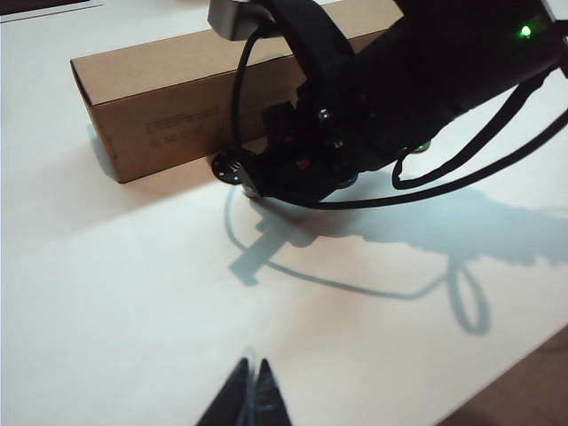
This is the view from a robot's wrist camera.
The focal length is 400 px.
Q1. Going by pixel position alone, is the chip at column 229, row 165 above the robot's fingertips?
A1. yes

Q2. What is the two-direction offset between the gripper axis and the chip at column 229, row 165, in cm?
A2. left: 4.2 centimetres, down: 4.0 centimetres

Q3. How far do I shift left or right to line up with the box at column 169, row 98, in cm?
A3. left: 7.6 centimetres

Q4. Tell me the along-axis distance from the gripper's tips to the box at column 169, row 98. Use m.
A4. 0.214 metres

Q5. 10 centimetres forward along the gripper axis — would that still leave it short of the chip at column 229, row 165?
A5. yes

